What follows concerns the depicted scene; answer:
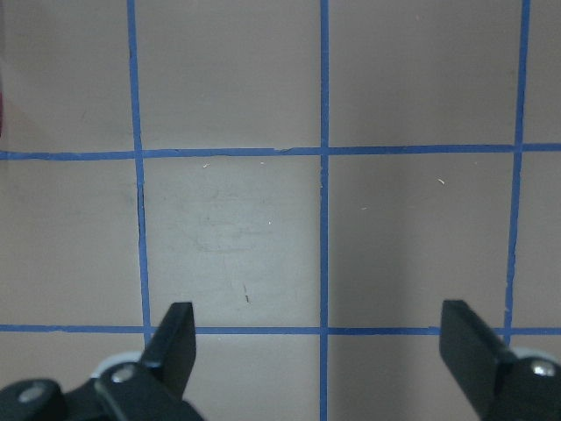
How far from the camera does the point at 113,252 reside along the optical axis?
54.3cm

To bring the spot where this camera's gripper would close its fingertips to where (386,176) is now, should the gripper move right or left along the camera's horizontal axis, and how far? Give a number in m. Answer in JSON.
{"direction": "right", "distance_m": 0.112}

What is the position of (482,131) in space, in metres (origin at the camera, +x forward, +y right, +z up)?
(0.503, 0.239, 0.096)

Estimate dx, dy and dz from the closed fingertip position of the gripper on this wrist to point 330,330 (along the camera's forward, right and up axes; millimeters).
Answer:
(382, 44, -121)

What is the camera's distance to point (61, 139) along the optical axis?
52.9cm

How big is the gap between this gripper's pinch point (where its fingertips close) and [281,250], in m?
0.374

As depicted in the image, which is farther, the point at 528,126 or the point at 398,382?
the point at 398,382

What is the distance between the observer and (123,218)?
0.537 meters

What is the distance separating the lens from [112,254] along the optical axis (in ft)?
1.783

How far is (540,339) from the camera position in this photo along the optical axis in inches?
20.86

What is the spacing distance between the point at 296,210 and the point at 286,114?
121 millimetres

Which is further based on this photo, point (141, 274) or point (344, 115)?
point (141, 274)

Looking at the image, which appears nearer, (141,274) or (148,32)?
(148,32)

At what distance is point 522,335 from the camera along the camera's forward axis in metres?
0.530

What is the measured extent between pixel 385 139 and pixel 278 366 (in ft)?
1.080

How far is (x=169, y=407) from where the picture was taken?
80 mm

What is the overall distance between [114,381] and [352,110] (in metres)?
0.460

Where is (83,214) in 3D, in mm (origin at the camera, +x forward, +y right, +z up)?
(539, -269, -7)

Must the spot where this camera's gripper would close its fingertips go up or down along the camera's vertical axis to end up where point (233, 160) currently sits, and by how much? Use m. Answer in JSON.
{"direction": "up", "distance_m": 0.101}

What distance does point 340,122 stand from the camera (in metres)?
0.510

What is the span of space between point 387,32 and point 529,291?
0.372m

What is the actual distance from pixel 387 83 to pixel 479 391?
1.458 feet

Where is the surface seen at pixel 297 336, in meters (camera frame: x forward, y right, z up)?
(0.544, 0.013, -0.169)

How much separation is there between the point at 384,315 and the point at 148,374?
0.473 m

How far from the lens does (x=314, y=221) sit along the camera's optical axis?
1.725ft
